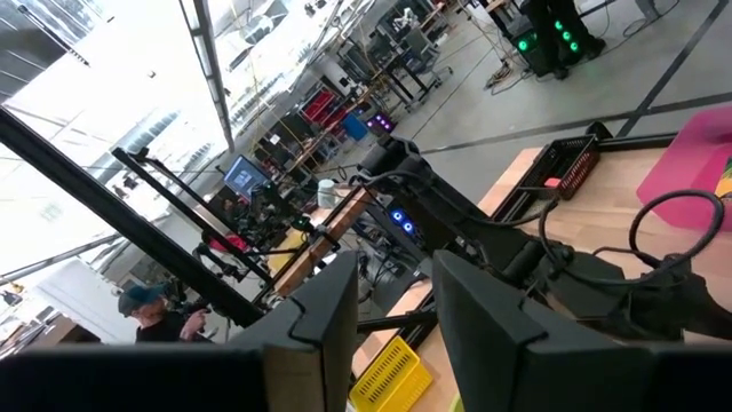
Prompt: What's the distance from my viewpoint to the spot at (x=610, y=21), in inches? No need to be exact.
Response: about 134 inches

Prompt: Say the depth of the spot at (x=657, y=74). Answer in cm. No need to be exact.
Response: about 234 centimetres

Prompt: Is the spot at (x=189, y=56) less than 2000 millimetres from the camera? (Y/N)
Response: N

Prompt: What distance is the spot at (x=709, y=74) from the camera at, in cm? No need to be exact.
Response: about 204 centimetres

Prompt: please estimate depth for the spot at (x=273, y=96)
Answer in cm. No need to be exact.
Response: about 462 centimetres

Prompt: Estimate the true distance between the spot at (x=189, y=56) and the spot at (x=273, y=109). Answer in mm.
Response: about 1349 millimetres

